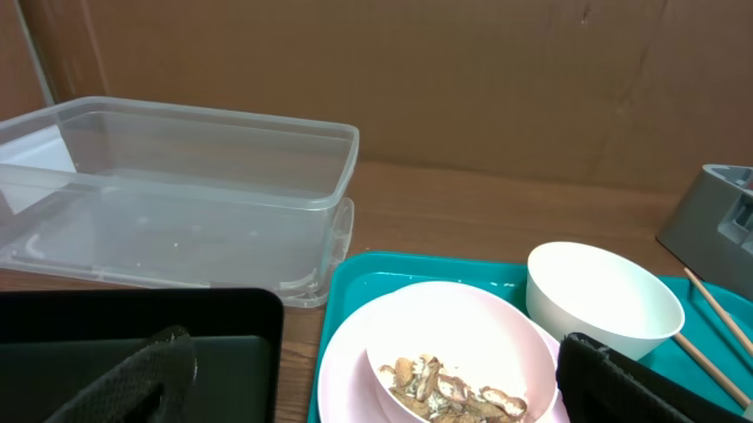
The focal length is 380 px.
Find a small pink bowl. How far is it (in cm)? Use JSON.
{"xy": [442, 319], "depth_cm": 30.9}
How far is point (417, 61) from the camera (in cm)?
55.8
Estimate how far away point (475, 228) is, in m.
0.47
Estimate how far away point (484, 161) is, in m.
0.63
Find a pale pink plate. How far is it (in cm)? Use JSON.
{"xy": [348, 403], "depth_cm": 24.1}
